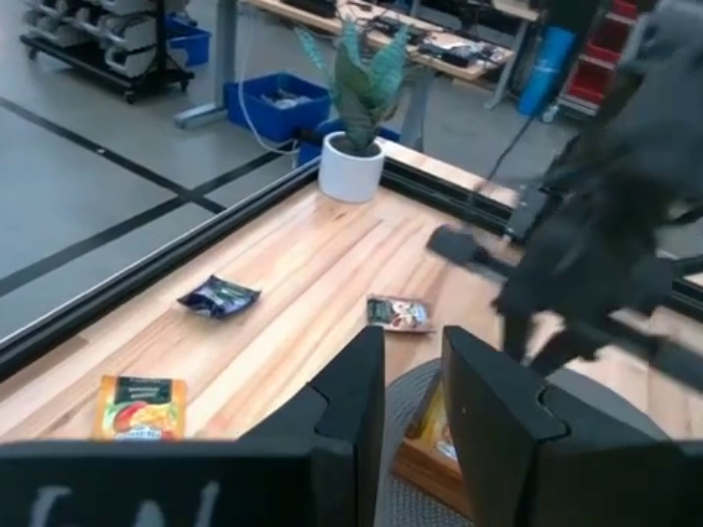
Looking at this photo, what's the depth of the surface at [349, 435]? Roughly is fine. 6 cm.
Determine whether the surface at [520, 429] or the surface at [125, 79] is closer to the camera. The surface at [520, 429].
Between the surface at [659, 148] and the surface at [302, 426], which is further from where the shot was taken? The surface at [659, 148].
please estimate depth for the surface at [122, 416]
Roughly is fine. 38 cm.
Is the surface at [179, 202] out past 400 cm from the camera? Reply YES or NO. NO.
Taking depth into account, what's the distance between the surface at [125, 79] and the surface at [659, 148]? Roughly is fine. 317 cm.
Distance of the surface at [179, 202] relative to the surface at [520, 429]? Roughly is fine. 226 cm.
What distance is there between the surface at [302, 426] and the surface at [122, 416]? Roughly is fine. 38 cm.
